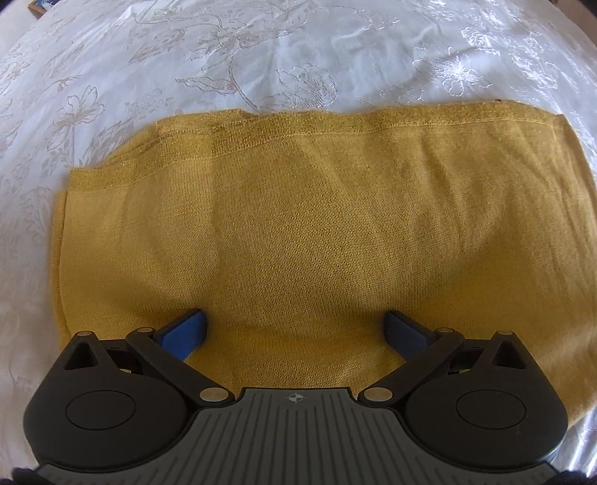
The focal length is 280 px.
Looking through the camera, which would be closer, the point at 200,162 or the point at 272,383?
the point at 272,383

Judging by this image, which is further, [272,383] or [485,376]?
[272,383]

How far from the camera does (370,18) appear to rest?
0.181 m

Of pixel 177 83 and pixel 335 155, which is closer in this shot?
pixel 335 155

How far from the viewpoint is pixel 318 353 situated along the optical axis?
117 mm

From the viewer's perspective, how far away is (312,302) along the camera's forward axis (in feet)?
0.390

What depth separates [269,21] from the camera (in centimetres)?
18.1

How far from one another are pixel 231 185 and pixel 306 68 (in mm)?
102

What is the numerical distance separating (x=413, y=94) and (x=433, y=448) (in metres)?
0.193

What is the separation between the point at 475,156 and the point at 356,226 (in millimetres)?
97

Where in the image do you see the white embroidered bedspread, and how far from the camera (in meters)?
(261, 56), 0.165 meters

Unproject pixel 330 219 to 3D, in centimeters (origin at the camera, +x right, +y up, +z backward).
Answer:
(1.7, 1.4, -12.9)

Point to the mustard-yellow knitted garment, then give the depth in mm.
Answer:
(298, 231), 128 mm

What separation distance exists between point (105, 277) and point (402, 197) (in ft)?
0.532

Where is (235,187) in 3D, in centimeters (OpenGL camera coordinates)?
(-3.0, 3.1, -13.6)

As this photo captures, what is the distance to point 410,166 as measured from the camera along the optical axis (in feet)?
0.452

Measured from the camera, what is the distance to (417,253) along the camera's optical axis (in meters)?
0.123

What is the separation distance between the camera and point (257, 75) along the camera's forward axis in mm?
160

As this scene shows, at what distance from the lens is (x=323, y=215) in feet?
0.425
